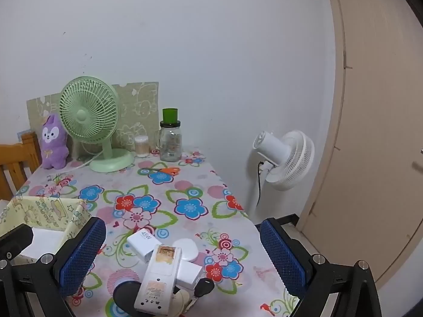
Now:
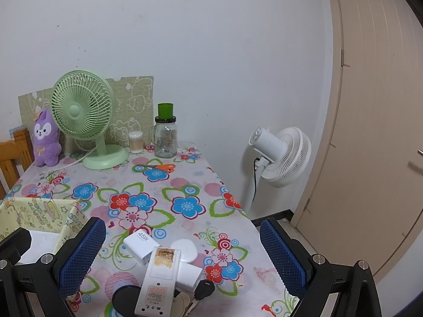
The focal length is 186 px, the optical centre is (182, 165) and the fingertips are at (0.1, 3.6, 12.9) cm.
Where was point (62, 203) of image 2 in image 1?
[68, 202]
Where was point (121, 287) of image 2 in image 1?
[121, 283]
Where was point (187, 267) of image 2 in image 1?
[188, 265]
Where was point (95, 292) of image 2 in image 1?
[98, 288]
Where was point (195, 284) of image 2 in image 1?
[195, 282]
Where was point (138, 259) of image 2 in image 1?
[140, 257]
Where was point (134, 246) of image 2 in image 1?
[137, 244]
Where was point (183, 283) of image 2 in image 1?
[183, 281]
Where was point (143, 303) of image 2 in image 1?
[143, 297]
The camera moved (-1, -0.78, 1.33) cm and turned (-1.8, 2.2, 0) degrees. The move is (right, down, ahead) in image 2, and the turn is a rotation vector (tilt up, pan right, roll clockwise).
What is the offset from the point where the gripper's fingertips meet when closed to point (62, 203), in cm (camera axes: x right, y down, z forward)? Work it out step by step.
In image 1: (68, 202)
Lens distortion: too large to triangulate
Depth by eye ≈ 27.6 cm
Right of the camera ≈ -21.5 cm
Down from the camera ≈ 6.7 cm
Offset = (right, down, depth) - fingertips = (-21.5, 6.7, 27.6) - (0.1, 3.6, 12.9) = (-21.6, 3.1, 14.7) cm
If I closed now, would that point be between the fingertips? no
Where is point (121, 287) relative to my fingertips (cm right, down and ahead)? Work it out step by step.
In image 1: (121, 283)
Lens distortion: too large to triangulate
Depth by eye ≈ 21.6 cm
Right of the camera ≈ -8.9 cm
Down from the camera ≈ 17.6 cm
Offset = (right, down, depth) - fingertips = (-8.9, 17.6, 21.6) - (0.1, 3.6, 12.9) = (-9.0, 14.0, 8.7) cm
If I closed now, would that point be between the fingertips? no
